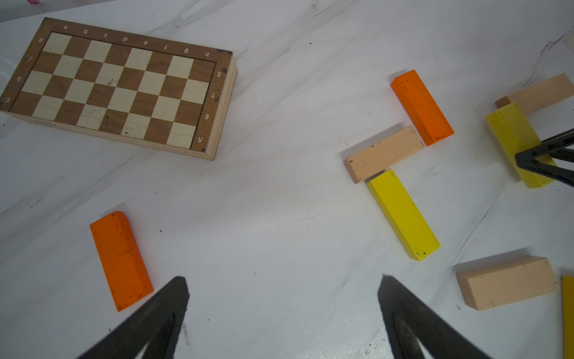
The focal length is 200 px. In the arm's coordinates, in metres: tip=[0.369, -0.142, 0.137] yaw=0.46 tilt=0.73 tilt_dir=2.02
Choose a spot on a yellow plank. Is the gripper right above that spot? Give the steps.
Yellow plank: at (391, 196)
Where the gripper would land: (283, 256)
Gap right in the image ≈ 0.116 m
Gap up in the image ≈ 0.059 m
Image right, in the arm's axes = (cos(yaw), sin(yaw)) = (cos(0.46), sin(0.46)) = (0.896, 0.444)
Image up, in the arm's axes = (-sin(yaw), cos(yaw)) = (-0.444, 0.896)
Move = gap right × image right + gap up × image up = 0.116 × (0.896, 0.444) + 0.059 × (-0.444, 0.896) = (0.078, 0.104) m
Goal = tip + move = (0.369, -0.142) + (0.078, 0.104) = (0.447, -0.038) m
Distance to move = √(0.078² + 0.104²) = 0.130 m
Lined up (within 0.02 m)? 0.130 ≥ 0.02, so no
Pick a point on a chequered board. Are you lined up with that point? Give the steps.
Chequered board: at (116, 89)
Where the gripper would land: (283, 256)
Gap right in the image ≈ -0.188 m
Gap up in the image ≈ 0.170 m
Image right, in the arm's axes = (cos(yaw), sin(yaw)) = (cos(0.46), sin(0.46)) = (0.896, 0.444)
Image up, in the arm's axes = (-sin(yaw), cos(yaw)) = (-0.444, 0.896)
Move = gap right × image right + gap up × image up = -0.188 × (0.896, 0.444) + 0.170 × (-0.444, 0.896) = (-0.244, 0.069) m
Goal = tip + move = (0.369, -0.142) + (-0.244, 0.069) = (0.125, -0.073) m
Distance to move = √((-0.244)² + 0.069²) = 0.254 m
Lined up (within 0.02 m)? 0.254 ≥ 0.02, so no
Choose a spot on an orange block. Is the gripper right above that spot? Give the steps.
Orange block: at (118, 251)
Where the gripper would land: (283, 256)
Gap right in the image ≈ -0.167 m
Gap up in the image ≈ 0.007 m
Image right, in the arm's axes = (cos(yaw), sin(yaw)) = (cos(0.46), sin(0.46)) = (0.896, 0.444)
Image up, in the arm's axes = (-sin(yaw), cos(yaw)) = (-0.444, 0.896)
Move = gap right × image right + gap up × image up = -0.167 × (0.896, 0.444) + 0.007 × (-0.444, 0.896) = (-0.153, -0.068) m
Goal = tip + move = (0.369, -0.142) + (-0.153, -0.068) = (0.216, -0.210) m
Distance to move = √((-0.153)² + (-0.068)²) = 0.167 m
Lined up (within 0.02 m)? 0.167 ≥ 0.02, so no
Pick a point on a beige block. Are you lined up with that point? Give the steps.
Beige block: at (515, 281)
Where the gripper would land: (283, 256)
Gap right in the image ≈ 0.230 m
Gap up in the image ≈ -0.022 m
Image right, in the arm's axes = (cos(yaw), sin(yaw)) = (cos(0.46), sin(0.46)) = (0.896, 0.444)
Image up, in the arm's axes = (-sin(yaw), cos(yaw)) = (-0.444, 0.896)
Move = gap right × image right + gap up × image up = 0.230 × (0.896, 0.444) + (-0.022) × (-0.444, 0.896) = (0.216, 0.082) m
Goal = tip + move = (0.369, -0.142) + (0.216, 0.082) = (0.585, -0.060) m
Distance to move = √(0.216² + 0.082²) = 0.231 m
Lined up (within 0.02 m)? 0.231 ≥ 0.02, so no
